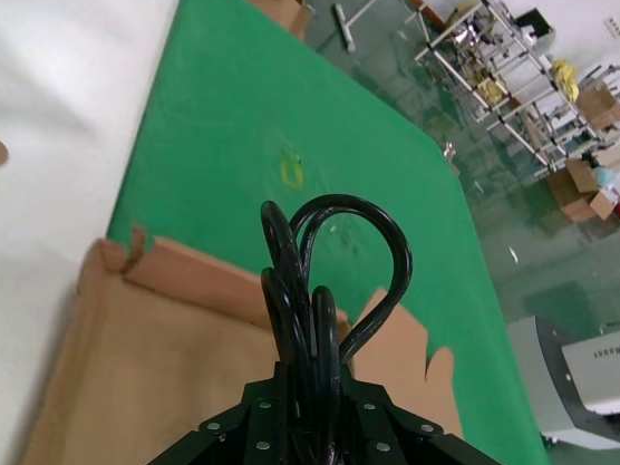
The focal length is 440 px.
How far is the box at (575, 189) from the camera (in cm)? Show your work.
True size ≈ 60.8 cm
Edge pixels: (562, 170), (594, 216)
Size in the image = √((594 − 562)² + (216 − 170)²) = 56 px
Depth = focal length × true size / size in the image = 440 × 60.8 / 56 = 477.7 cm
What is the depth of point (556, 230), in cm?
425.6
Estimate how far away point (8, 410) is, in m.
0.235
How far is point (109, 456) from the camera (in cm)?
24.8
